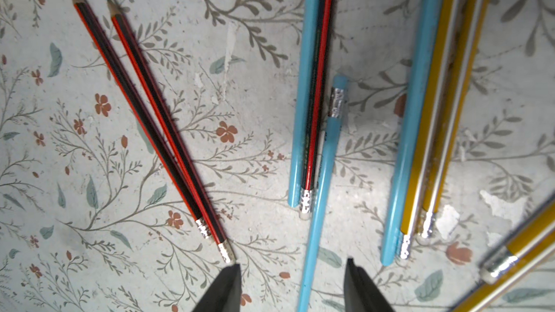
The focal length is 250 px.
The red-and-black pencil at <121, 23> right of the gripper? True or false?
False.
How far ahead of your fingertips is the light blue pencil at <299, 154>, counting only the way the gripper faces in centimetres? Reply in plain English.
Only counting the approach direction, the light blue pencil at <299, 154> is forward of the fingertip plane by 5.9 cm.
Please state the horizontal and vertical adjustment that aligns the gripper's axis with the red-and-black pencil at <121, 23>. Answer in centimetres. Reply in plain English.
In the end effector's frame, pointing the fingers straight at the red-and-black pencil at <121, 23> calls for a shift of 10.8 cm left and 7.5 cm up.
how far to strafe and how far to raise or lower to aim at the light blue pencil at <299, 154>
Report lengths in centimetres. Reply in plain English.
Getting the TCP in line with the light blue pencil at <299, 154> takes 0.1 cm right and 1.6 cm up.
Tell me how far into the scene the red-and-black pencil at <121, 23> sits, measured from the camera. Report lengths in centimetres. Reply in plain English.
The estimated depth of the red-and-black pencil at <121, 23> from the camera is 15.6 cm.
